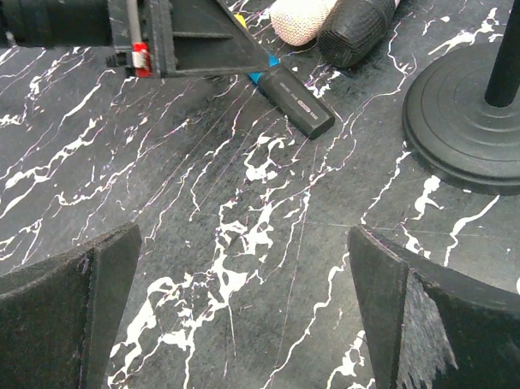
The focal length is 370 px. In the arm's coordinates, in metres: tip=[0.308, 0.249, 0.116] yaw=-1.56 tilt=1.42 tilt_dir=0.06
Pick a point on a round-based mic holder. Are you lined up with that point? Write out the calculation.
Round-based mic holder: at (502, 136)
Going straight down, the gripper lands at: (298, 293)
Gap right in the image: about 0.135 m
Gap up in the image: about 0.076 m
Image right, in the arm's axes = (cos(yaw), sin(yaw)) = (cos(-1.56), sin(-1.56)) = (0.011, -1.000)
Image up, in the arm's axes = (-sin(yaw), cos(yaw)) = (1.000, 0.011)
Move = gap right * image right + gap up * image up = 0.135 * (0.011, -1.000) + 0.076 * (1.000, 0.011) = (0.077, -0.134) m
Target = tip + move = (0.308, 0.249) + (0.077, -0.134) = (0.385, 0.115) m
Length of the move = sqrt(0.077^2 + (-0.134)^2) = 0.155 m
Lined up (within 0.02 m)? 0.155 >= 0.02, so no
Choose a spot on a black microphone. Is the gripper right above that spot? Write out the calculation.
Black microphone: at (358, 20)
Going straight down, the gripper lands at: (298, 293)
Gap right in the image: about 0.067 m
Gap up in the image: about 0.179 m
Image right, in the arm's axes = (cos(yaw), sin(yaw)) = (cos(-1.56), sin(-1.56)) = (0.011, -1.000)
Image up, in the arm's axes = (-sin(yaw), cos(yaw)) = (1.000, 0.011)
Move = gap right * image right + gap up * image up = 0.067 * (0.011, -1.000) + 0.179 * (1.000, 0.011) = (0.180, -0.065) m
Target = tip + move = (0.308, 0.249) + (0.180, -0.065) = (0.488, 0.184) m
Length of the move = sqrt(0.180^2 + (-0.065)^2) = 0.191 m
Lined up (within 0.02 m)? 0.191 >= 0.02, so no
